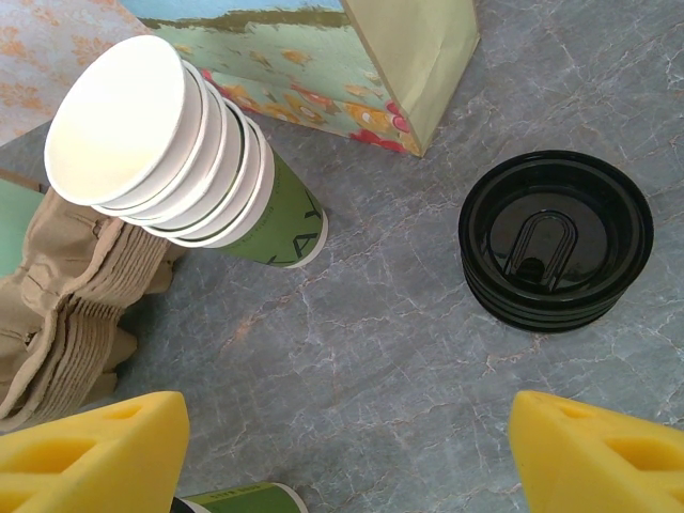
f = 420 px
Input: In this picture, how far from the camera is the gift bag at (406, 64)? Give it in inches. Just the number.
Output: 9.8
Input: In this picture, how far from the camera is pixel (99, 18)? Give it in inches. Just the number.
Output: 17.7
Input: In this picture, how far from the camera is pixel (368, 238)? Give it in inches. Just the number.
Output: 12.6
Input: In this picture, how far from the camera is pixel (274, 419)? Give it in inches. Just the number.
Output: 12.2
